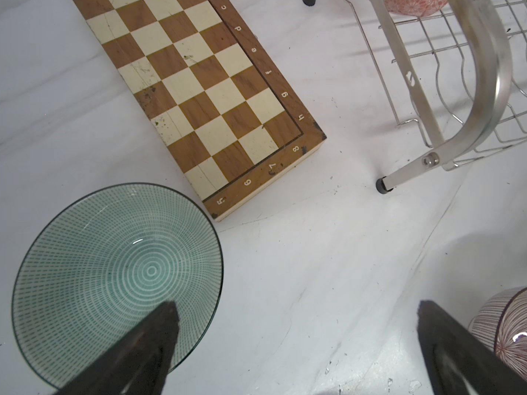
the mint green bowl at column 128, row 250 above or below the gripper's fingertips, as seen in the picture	above
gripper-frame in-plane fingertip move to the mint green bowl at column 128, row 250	12.9 cm to the left, then 4.6 cm down
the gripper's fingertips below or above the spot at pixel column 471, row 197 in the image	below
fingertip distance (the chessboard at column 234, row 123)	16.4 cm
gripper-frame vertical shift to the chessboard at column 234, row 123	2.8 cm up
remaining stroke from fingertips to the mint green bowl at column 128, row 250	8.7 cm
